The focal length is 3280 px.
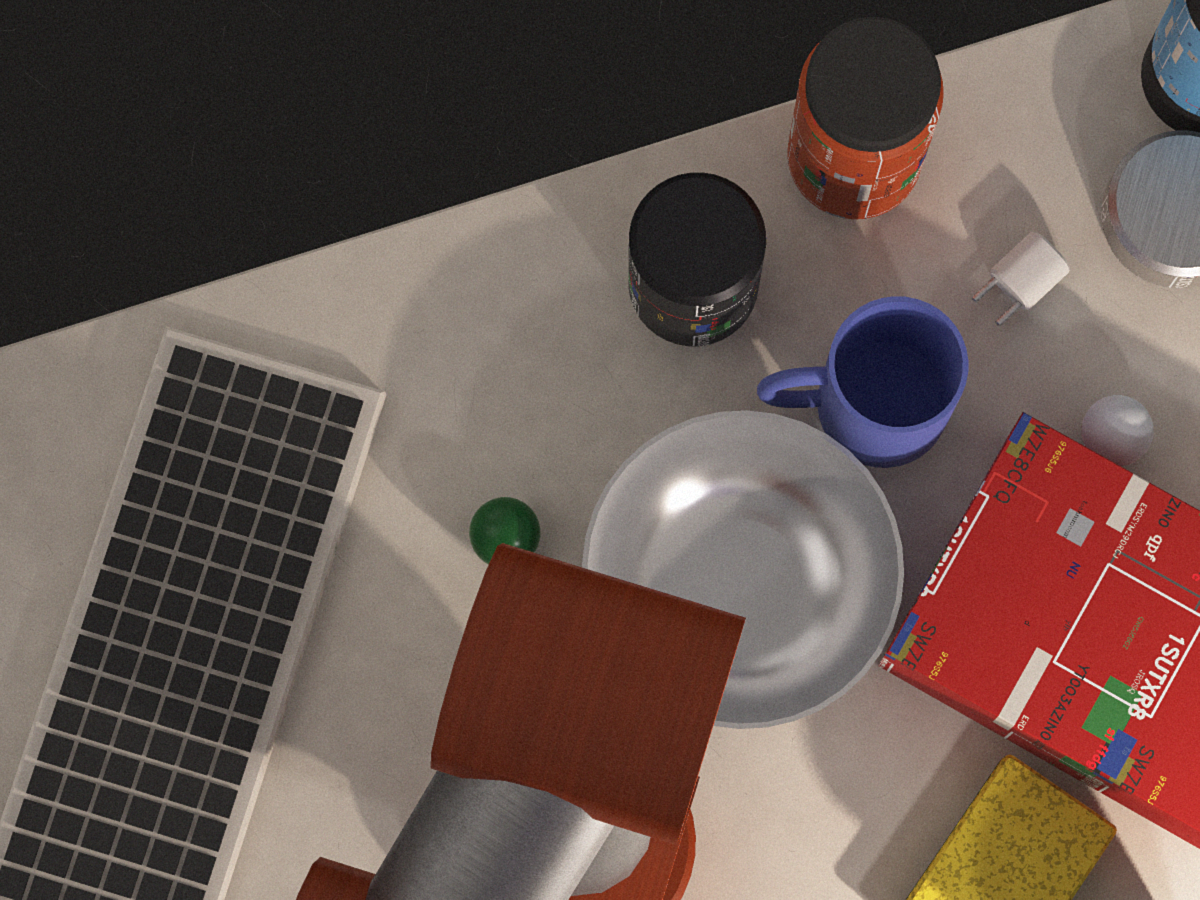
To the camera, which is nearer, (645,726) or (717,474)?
(645,726)

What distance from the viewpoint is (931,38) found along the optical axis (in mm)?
2551

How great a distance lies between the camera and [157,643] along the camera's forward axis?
1815mm

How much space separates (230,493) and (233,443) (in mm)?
28

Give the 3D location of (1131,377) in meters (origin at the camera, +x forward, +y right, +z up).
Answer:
(1.856, 0.301, 0.041)

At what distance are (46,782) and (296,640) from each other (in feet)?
0.52

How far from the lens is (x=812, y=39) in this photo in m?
2.55

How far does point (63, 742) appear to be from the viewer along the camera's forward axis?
180.5 cm

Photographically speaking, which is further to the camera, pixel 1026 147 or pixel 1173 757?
pixel 1026 147

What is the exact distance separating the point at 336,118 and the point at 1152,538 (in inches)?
37.98

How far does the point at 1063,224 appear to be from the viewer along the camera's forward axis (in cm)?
187.3

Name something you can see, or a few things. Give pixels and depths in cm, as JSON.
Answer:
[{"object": "bowl", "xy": [760, 552], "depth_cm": 183.5}, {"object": "keyboard", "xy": [186, 628], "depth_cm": 181.9}]

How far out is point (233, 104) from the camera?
8.351ft

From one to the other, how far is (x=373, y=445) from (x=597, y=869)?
368 millimetres

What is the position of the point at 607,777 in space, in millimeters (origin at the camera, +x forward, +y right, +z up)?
(1254, 3, -125)

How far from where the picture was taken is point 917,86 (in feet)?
5.69

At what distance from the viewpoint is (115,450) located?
6.077 ft

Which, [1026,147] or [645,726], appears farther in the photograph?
[1026,147]
